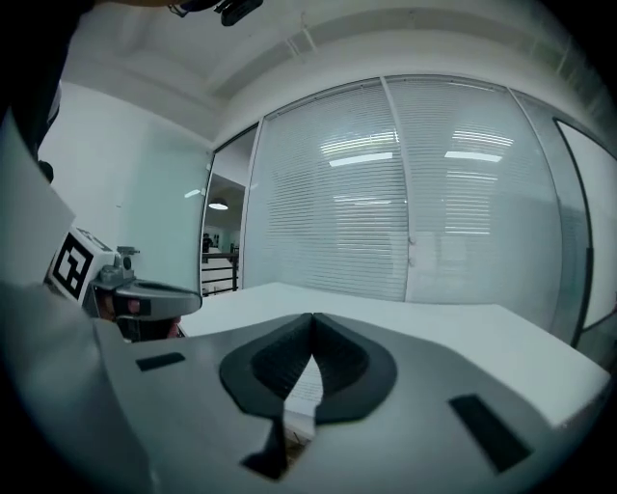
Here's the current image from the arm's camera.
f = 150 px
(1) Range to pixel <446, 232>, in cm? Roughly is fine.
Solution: Approximately 50 cm.
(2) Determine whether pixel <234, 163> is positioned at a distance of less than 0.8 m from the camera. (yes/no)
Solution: No
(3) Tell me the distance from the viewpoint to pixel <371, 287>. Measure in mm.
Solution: Close to 642 mm.
